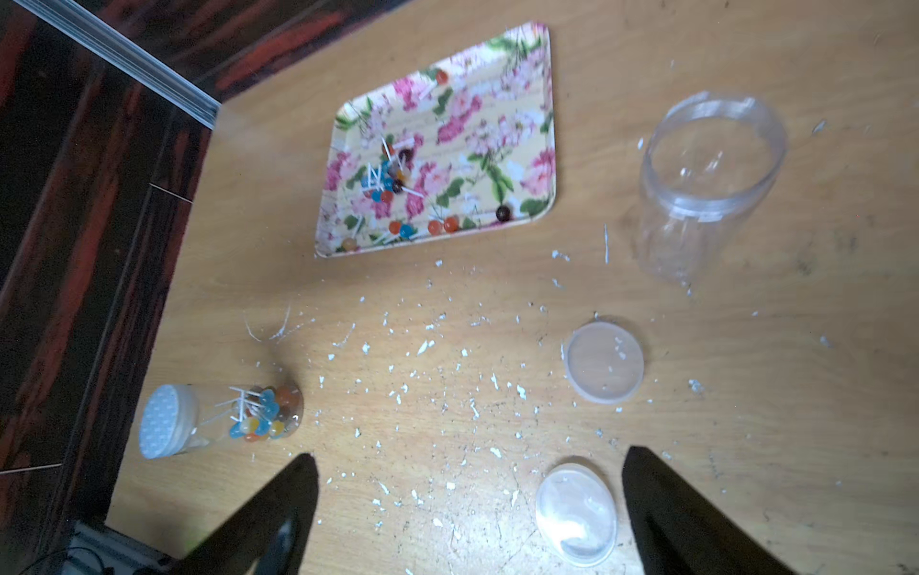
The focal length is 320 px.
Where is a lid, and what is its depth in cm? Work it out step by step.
Pixel: (576, 508)
Edge pixels: (545, 539), (610, 492)
Span in pixels = √((610 - 545)² + (539 - 492)²) = 80 px
True span ≈ 5.7 cm
Depth = focal length × true span / span in pixels = 320 × 5.7 / 80 = 22.8 cm
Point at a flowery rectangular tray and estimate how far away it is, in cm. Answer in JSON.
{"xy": [461, 120], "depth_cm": 36.1}
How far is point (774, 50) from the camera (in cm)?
24.5
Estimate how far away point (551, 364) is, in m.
0.261
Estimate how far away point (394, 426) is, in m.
0.310
